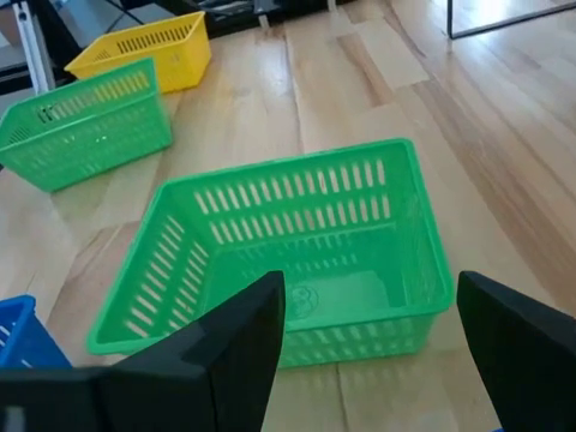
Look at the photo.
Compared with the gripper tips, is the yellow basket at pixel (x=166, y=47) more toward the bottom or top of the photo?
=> top
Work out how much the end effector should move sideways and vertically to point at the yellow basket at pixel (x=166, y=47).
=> left by 20.6 centimeters / up by 8.3 centimeters
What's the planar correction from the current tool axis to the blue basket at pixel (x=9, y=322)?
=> left by 17.3 centimeters / down by 5.9 centimeters
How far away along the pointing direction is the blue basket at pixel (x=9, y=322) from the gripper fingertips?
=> approximately 6.4 centimeters
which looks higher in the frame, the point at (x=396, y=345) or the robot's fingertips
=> the robot's fingertips
